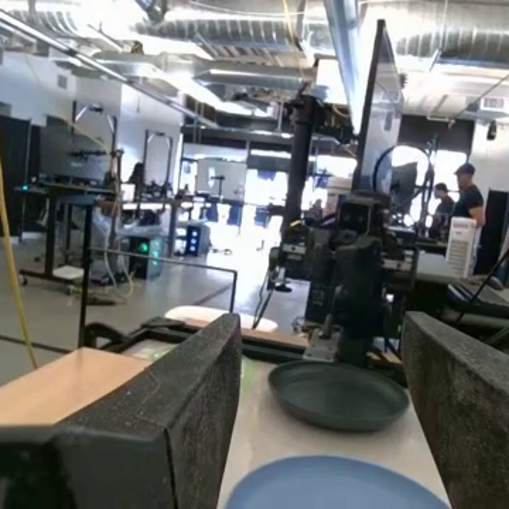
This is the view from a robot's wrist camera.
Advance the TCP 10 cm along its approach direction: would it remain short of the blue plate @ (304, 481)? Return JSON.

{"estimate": true}

